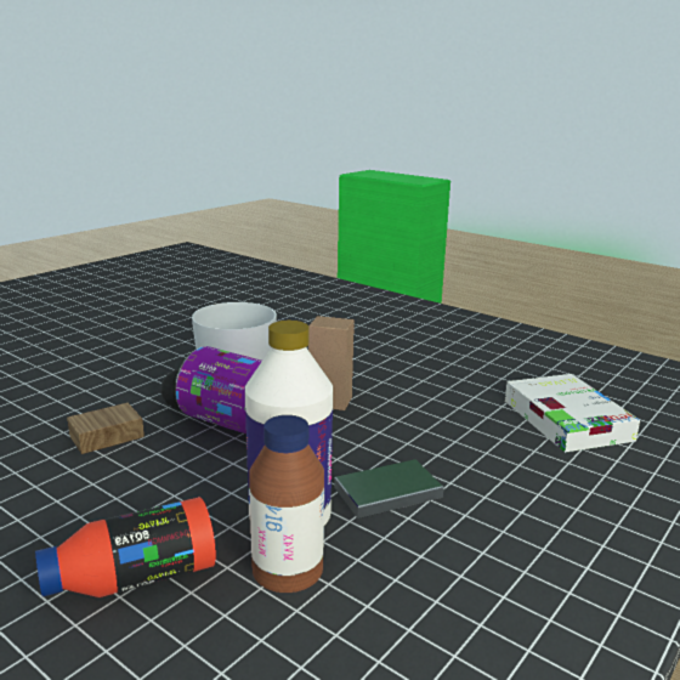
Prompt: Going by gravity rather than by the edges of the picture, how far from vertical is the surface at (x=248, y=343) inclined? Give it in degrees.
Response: 4°

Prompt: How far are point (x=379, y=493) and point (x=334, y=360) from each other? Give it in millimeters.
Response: 186mm

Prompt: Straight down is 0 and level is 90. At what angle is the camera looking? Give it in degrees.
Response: 69°

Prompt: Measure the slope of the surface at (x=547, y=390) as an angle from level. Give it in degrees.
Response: 0°

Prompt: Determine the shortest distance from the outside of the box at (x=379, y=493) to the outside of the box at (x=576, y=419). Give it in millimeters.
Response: 150mm

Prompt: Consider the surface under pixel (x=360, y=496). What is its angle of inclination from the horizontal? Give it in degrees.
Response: 1°

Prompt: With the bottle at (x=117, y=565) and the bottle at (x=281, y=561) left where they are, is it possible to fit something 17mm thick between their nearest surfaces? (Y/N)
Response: Y

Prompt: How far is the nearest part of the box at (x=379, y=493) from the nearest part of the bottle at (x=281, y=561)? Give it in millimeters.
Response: 55mm

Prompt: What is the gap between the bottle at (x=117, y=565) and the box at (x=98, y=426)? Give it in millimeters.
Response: 169mm

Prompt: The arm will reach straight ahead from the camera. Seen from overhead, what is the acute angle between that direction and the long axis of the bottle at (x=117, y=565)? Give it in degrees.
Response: 64°

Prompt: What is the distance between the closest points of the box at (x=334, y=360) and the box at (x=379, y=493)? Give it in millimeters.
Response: 132mm

